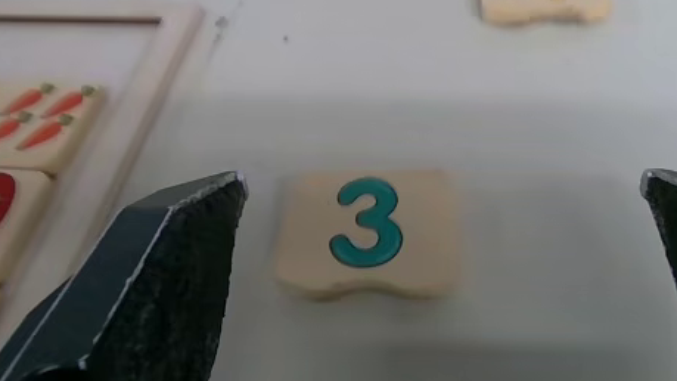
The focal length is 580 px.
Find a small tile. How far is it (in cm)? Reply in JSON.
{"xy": [360, 231], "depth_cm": 12.0}
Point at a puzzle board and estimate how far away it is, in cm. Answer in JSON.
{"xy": [124, 47], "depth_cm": 16.2}
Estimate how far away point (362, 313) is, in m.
0.11
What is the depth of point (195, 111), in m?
0.15
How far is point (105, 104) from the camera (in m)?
0.15
